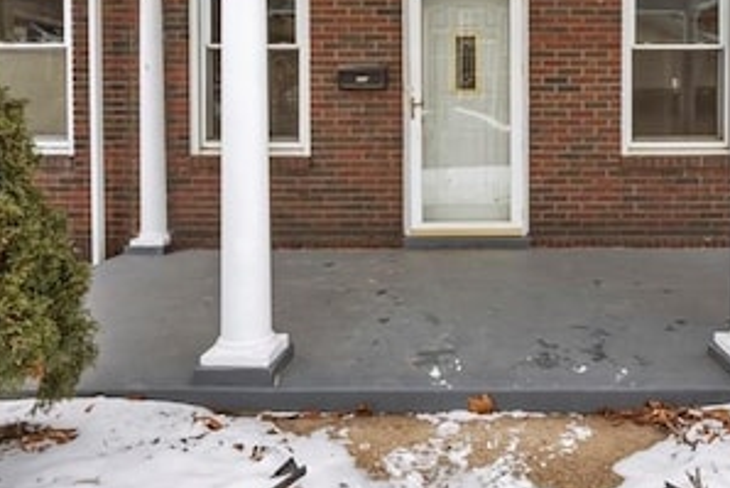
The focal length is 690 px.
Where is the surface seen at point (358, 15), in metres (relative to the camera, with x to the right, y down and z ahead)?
(-0.04, -1.89, 5.54)

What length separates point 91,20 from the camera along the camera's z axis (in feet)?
19.4

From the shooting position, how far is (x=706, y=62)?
5.30 m

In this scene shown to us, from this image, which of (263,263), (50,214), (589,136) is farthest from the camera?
(589,136)

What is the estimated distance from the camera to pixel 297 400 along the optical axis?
10.7ft

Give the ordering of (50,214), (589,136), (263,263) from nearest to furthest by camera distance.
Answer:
(50,214), (263,263), (589,136)

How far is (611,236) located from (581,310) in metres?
1.78

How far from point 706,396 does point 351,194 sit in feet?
11.3

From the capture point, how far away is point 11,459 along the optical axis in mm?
2974

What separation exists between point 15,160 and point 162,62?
3.42 metres

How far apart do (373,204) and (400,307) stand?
1.71m

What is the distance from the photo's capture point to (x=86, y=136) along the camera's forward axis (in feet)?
20.3

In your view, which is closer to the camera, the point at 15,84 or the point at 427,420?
the point at 427,420

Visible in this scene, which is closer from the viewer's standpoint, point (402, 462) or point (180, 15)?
point (402, 462)

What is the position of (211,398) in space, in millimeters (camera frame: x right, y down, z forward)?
(-641, 648, 3326)

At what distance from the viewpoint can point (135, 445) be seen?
119 inches

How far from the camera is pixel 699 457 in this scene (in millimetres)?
2619

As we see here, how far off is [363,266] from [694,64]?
3.21m

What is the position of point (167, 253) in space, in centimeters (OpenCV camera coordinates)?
(-156, 3, 603)

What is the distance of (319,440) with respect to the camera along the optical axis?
303cm

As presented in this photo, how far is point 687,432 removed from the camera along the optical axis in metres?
2.81

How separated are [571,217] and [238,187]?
3310mm

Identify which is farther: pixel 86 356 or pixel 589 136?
pixel 589 136
